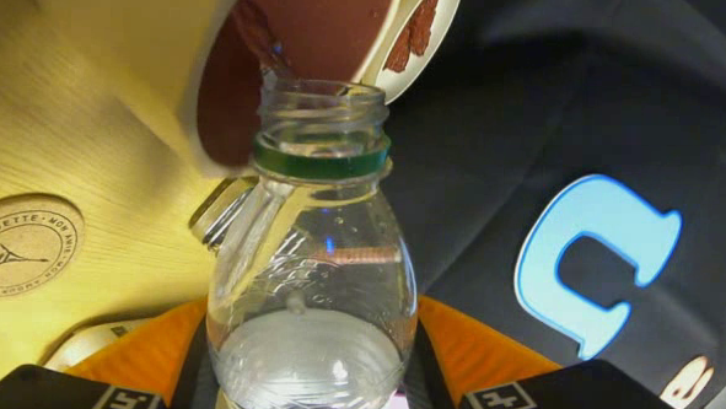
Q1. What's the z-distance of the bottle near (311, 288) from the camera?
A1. 3.8 inches

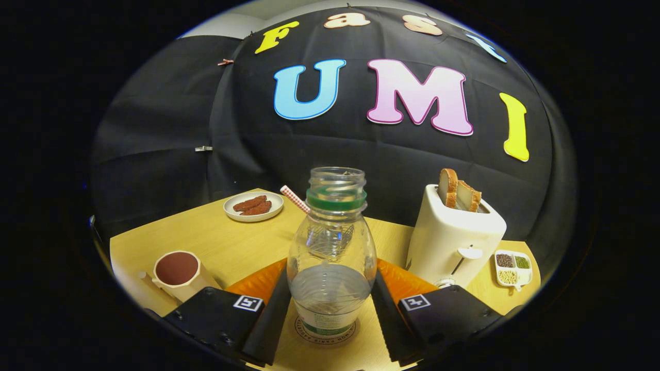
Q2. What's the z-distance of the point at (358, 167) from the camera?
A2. 20.7 inches

